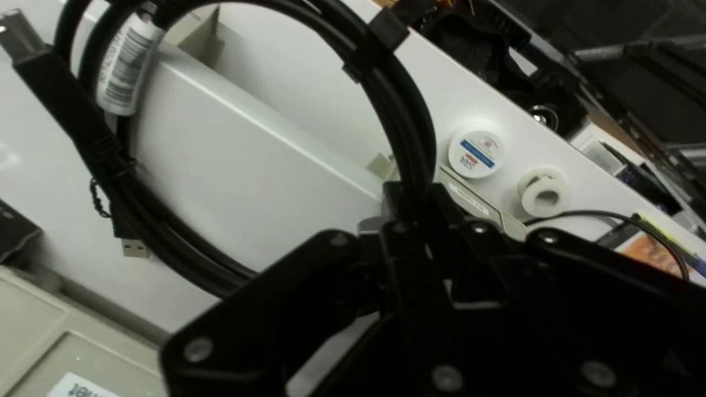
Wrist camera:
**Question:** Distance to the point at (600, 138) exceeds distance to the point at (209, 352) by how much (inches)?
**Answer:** Approx. 30 inches.

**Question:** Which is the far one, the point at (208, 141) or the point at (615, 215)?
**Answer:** The point at (615, 215).

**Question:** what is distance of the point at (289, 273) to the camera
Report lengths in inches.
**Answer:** Approx. 4 inches.

